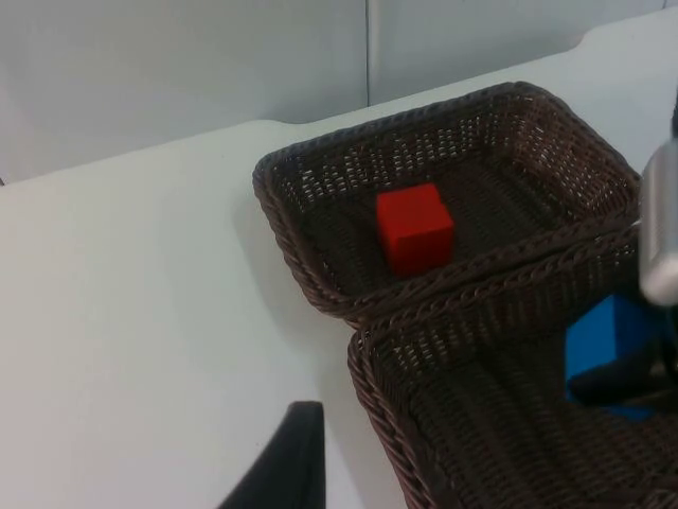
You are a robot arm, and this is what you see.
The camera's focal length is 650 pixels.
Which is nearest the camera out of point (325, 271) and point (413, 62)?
Of point (325, 271) and point (413, 62), the camera is closer to point (325, 271).

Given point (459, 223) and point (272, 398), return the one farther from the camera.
Between point (272, 398) and point (459, 223), the one that lies farther from the camera is point (459, 223).

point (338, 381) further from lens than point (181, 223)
No

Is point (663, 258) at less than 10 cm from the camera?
No

